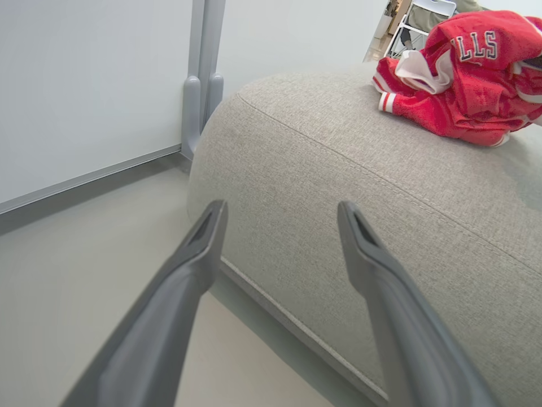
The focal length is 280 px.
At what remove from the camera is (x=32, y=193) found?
0.438 metres

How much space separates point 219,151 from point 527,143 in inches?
15.70

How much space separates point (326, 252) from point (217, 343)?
0.822 feet

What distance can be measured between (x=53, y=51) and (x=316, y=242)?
16.65 inches

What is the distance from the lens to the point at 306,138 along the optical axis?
11.03 inches

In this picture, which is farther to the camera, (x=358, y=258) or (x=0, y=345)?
(x=0, y=345)

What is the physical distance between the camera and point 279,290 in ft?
1.128

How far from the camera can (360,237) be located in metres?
0.088

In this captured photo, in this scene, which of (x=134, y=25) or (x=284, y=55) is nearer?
(x=134, y=25)

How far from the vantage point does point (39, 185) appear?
440mm

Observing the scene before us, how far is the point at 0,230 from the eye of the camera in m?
0.453

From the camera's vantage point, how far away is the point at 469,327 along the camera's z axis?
226 millimetres

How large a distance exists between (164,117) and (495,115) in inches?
21.49

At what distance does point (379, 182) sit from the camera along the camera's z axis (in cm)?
25.2

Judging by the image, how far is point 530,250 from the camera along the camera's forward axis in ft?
0.709

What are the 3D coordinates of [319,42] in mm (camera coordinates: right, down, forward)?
(157, -520, 868)

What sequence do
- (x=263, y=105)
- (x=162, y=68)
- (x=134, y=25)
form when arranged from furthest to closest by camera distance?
(x=162, y=68)
(x=134, y=25)
(x=263, y=105)

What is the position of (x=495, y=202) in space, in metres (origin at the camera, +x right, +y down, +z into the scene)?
(0.200, -0.001, 0.238)

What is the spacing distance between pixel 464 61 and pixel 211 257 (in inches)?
12.07

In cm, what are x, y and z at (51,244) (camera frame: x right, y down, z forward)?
(-37.0, 6.9, 46.1)

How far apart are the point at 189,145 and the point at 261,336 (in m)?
0.429

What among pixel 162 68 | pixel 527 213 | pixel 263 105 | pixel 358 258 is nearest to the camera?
pixel 358 258

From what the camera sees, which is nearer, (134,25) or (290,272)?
(290,272)
